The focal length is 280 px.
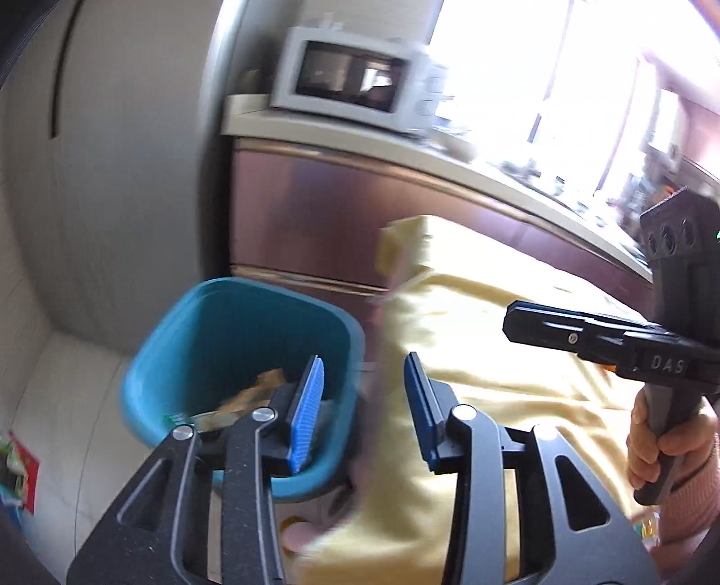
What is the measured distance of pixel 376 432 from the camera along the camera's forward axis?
17.0 cm

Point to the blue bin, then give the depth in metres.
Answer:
(179, 360), 0.241 metres

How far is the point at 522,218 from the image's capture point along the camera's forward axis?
608mm

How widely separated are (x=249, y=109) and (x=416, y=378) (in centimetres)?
65.3

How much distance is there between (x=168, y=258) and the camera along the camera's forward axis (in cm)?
50.4

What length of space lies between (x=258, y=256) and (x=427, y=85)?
0.623 metres

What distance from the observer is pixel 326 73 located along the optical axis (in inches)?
21.09

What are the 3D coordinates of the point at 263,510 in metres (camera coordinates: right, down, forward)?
(-0.022, 0.048, 0.043)

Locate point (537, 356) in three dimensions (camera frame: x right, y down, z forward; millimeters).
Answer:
(167, 62, 223)

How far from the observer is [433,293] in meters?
0.252

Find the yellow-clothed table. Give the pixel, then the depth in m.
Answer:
[518,360], 0.211 m

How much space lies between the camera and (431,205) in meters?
0.579

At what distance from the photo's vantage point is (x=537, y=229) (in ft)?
2.059

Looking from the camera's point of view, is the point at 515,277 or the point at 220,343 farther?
the point at 515,277

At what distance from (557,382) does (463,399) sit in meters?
0.120

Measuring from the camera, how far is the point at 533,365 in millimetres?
211

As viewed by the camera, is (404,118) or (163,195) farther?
(404,118)

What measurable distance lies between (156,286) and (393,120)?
2.396 ft
